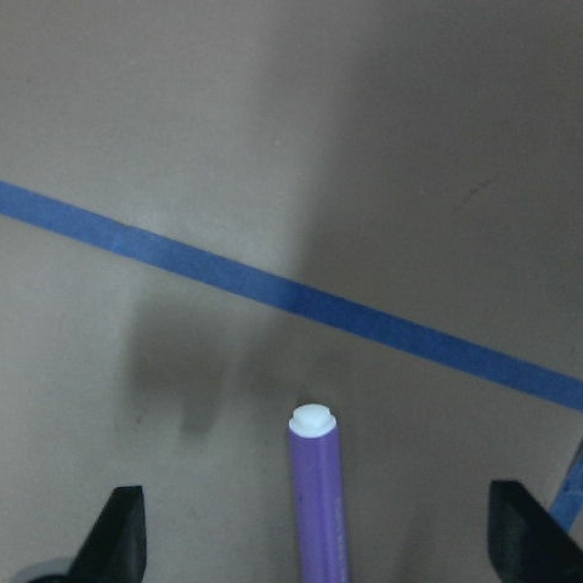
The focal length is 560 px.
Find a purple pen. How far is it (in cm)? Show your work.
Pixel: (316, 454)
Edges: (295, 495), (341, 492)
Size in the image = sqrt((341 - 295)**2 + (495 - 492)**2) = 46 px
True size ~ 1.5 cm
Depth = focal length * true size / size in the image = 560 * 1.5 / 46 = 18.3 cm
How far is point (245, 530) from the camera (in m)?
0.195
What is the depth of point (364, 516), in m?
0.194
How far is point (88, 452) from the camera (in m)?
0.190
